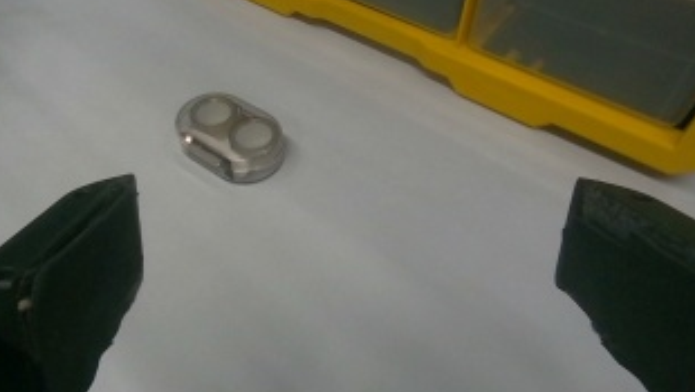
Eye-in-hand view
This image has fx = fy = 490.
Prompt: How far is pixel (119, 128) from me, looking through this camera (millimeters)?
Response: Around 277 millimeters.

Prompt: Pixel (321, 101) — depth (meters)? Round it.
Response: 0.30 meters.

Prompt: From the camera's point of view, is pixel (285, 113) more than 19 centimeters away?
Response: Yes.

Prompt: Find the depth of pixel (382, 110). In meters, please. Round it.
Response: About 0.29 meters.

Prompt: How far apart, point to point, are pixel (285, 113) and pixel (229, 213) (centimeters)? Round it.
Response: Close to 8 centimeters.

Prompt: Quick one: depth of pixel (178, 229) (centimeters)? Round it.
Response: It's 23 centimeters away.

